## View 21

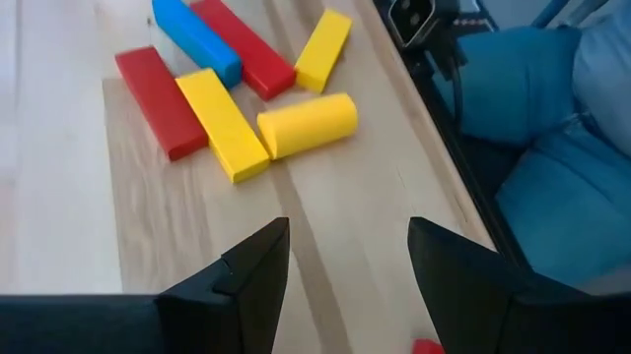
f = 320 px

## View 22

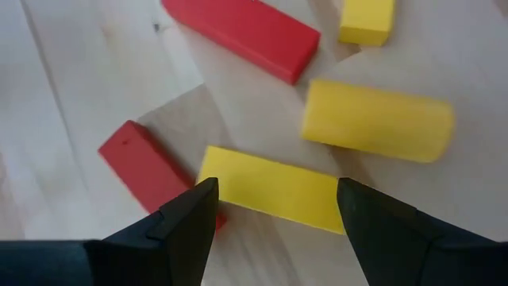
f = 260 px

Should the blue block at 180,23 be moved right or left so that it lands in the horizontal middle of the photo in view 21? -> Right
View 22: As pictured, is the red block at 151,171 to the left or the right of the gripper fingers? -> Left
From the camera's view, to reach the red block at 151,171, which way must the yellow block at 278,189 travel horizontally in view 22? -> Left
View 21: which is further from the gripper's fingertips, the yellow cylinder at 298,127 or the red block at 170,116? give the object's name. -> The red block
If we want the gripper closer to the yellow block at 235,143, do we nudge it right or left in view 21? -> Left
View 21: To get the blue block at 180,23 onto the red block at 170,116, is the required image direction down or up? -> Down
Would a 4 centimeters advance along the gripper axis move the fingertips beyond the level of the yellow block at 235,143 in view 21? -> Nope
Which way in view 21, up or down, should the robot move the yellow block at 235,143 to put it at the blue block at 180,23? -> Up
